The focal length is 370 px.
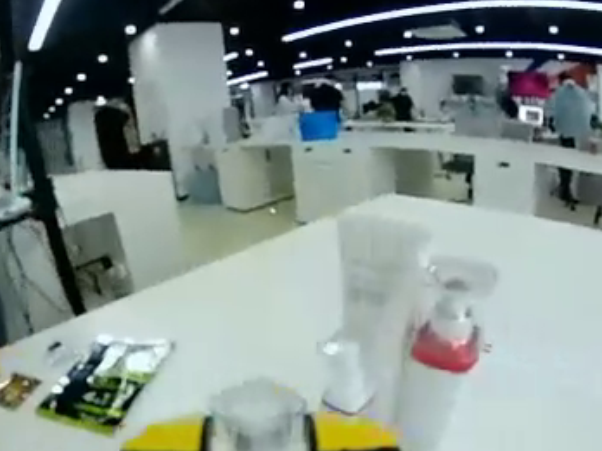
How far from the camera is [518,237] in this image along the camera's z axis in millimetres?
653

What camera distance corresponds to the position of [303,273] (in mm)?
588

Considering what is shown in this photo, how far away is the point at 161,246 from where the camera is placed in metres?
2.01

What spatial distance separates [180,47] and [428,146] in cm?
338.6

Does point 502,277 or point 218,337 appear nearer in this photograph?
point 218,337

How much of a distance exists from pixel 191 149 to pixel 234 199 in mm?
964

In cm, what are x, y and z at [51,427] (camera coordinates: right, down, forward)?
(-24.3, 19.8, 25.2)

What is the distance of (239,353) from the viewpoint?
39.4 centimetres

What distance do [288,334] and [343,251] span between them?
251 mm

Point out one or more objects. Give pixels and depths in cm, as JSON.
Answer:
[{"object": "red collar", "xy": [441, 349], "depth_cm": 17.1}, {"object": "smaller brown packet", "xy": [16, 391], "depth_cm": 29.4}, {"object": "tall white tube", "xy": [374, 280], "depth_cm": 20.2}]

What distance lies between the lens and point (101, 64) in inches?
178.20

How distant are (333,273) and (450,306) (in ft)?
1.34

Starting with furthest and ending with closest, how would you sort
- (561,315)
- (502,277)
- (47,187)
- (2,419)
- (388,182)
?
1. (388,182)
2. (47,187)
3. (502,277)
4. (561,315)
5. (2,419)

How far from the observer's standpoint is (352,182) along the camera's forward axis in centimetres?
268.6

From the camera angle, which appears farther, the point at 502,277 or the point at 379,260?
the point at 502,277

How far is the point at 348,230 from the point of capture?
0.681 ft

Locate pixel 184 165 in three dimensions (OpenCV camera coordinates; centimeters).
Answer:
(-142.5, -76.7, 427.7)

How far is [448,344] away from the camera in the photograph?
0.17 m
